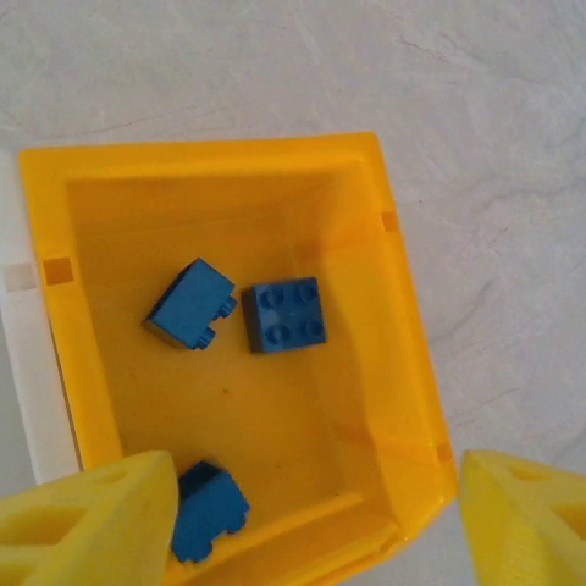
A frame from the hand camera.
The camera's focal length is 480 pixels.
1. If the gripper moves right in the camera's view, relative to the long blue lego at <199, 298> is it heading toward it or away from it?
Away from it.
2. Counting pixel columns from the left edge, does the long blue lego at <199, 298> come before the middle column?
Yes.
